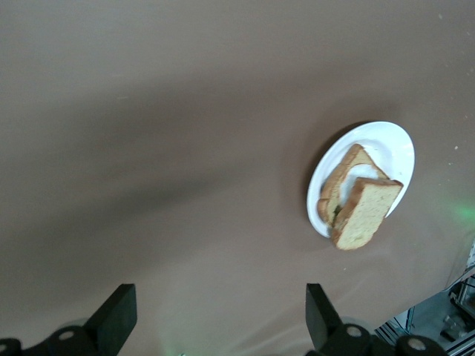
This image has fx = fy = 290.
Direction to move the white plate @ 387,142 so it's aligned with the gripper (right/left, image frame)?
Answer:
left
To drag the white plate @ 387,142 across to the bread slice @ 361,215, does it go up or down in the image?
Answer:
down
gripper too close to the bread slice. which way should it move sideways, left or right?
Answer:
left
